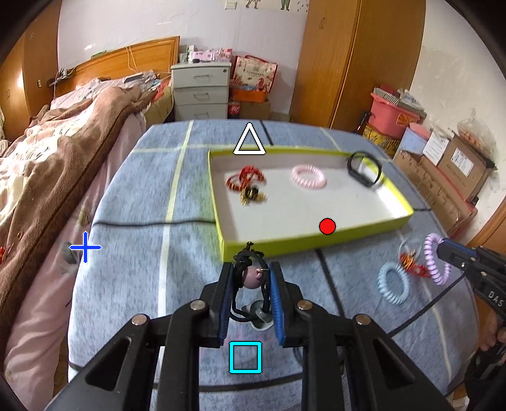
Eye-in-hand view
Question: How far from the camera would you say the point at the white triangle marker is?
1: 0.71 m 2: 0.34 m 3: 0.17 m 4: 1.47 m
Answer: 2

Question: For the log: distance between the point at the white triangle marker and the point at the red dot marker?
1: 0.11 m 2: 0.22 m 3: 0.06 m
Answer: 2

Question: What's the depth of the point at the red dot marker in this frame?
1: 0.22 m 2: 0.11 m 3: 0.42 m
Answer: 1

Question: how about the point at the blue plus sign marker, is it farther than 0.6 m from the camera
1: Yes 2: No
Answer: 2

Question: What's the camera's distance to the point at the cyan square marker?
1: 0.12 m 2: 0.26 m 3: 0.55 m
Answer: 1

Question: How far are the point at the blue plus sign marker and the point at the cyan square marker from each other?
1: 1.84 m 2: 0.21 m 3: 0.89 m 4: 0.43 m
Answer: 4

